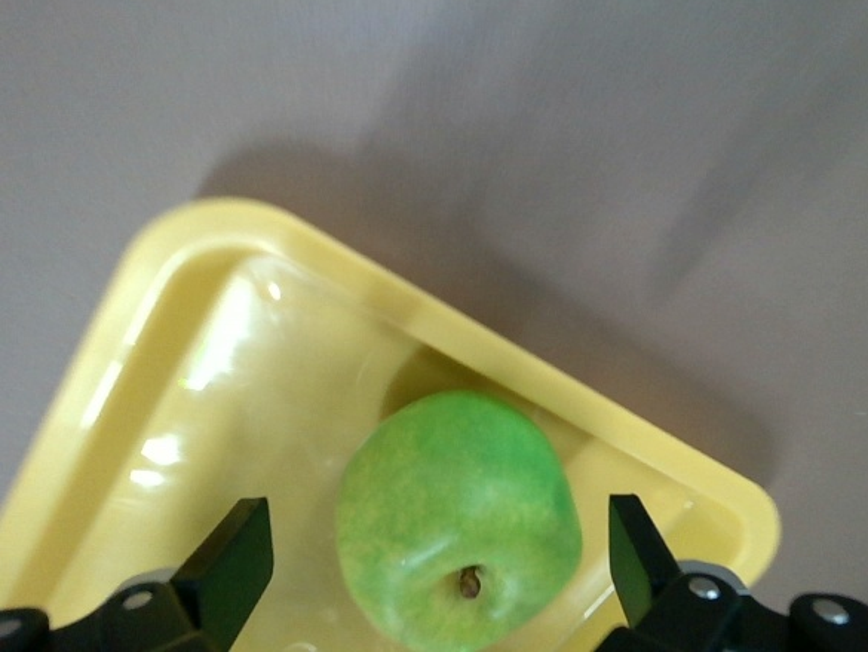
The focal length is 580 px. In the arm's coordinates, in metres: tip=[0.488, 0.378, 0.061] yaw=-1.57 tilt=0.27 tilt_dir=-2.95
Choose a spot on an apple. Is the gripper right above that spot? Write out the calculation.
Apple: at (460, 519)
Where the gripper would land: (440, 502)
Error right in the image ≈ 0.006 m
Error up in the image ≈ -0.004 m
Image right, in the arm's axes = (cos(yaw), sin(yaw)) = (cos(-1.57), sin(-1.57)) = (0.001, -1.000)
Image up, in the arm's axes = (-sin(yaw), cos(yaw)) = (1.000, 0.001)
Move = error right × image right + error up × image up = 0.006 × (0.001, -1.000) + (-0.004) × (1.000, 0.001) = (-0.004, -0.006) m
Target = tip + move = (0.488, 0.378) + (-0.004, -0.006) = (0.484, 0.372) m
Distance to move = √((-0.004)² + (-0.006)²) = 0.007 m
Lined up (within 0.02 m)? 0.007 < 0.02, so yes
